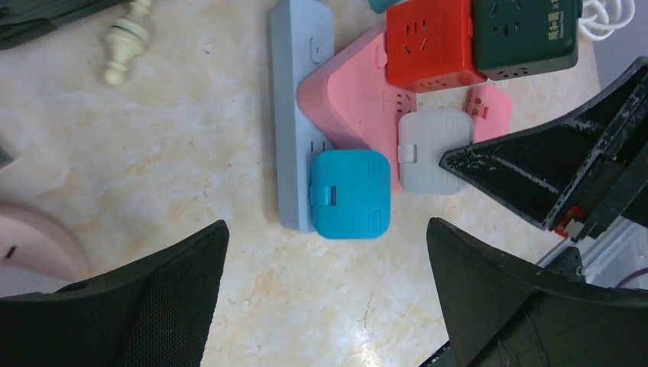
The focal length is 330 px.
**Relative to the red cube socket near 430,65, does the gripper go toward or away from it when sliding slightly right in the camera's view?**
toward

**With sorted(objs, key=lambda o: o.x), would the red cube socket near 430,65 appear before or after a detection at the image's centre column?**
after

